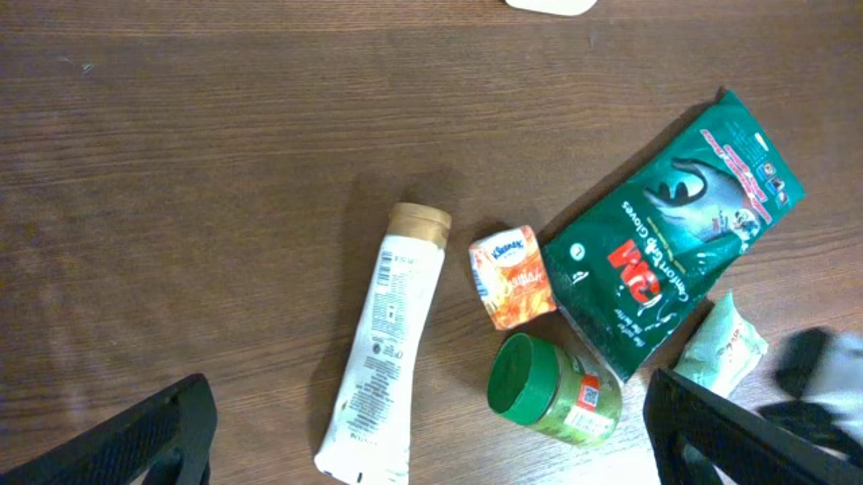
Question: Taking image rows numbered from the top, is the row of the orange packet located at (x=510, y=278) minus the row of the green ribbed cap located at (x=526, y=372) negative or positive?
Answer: negative

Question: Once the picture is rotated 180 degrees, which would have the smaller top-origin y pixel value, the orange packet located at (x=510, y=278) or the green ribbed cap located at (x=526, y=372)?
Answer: the green ribbed cap

